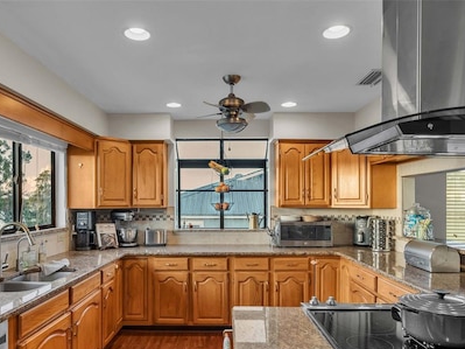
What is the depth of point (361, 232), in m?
4.496
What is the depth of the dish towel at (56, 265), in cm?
298.8
